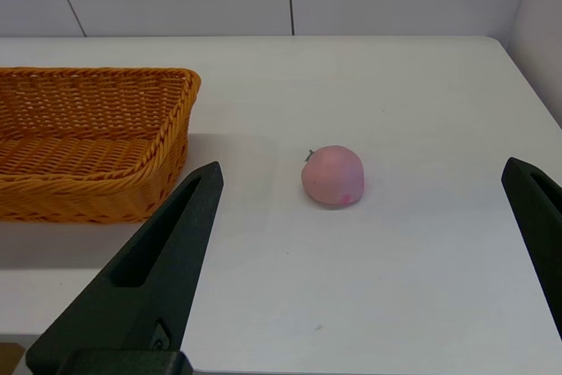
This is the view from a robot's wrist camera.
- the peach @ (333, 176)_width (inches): 2.3
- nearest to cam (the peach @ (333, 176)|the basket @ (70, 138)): peach
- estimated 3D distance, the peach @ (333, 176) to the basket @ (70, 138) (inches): 12.9
